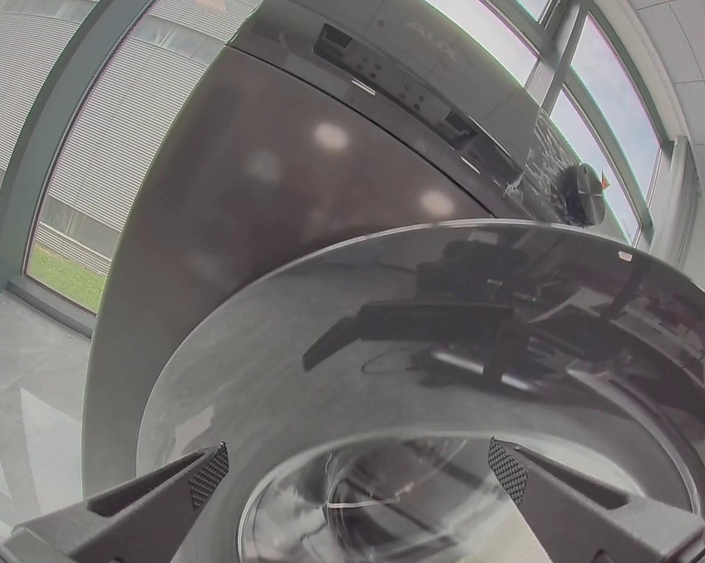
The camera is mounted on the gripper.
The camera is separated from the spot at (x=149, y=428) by 14 centimetres.
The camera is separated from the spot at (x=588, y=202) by 20 centimetres.
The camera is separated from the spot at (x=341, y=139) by 16 centimetres.
